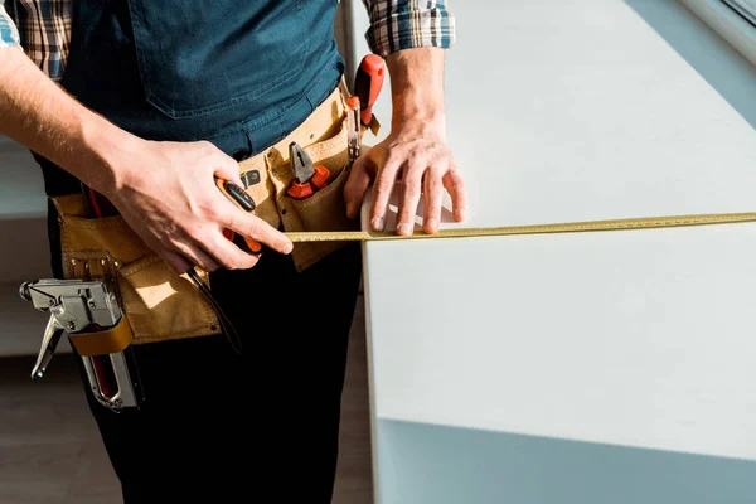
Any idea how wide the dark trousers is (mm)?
Maybe 411 mm.
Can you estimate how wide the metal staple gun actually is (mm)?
Around 110 mm across.
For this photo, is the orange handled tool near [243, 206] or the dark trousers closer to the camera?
Should be the orange handled tool.
